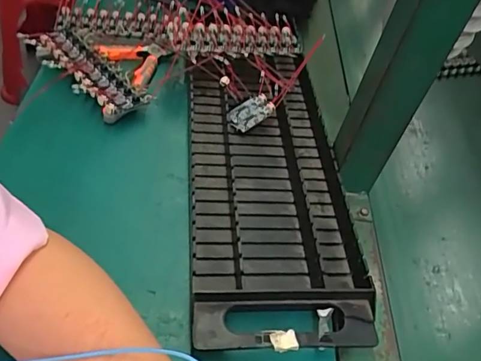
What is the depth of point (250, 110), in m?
0.503
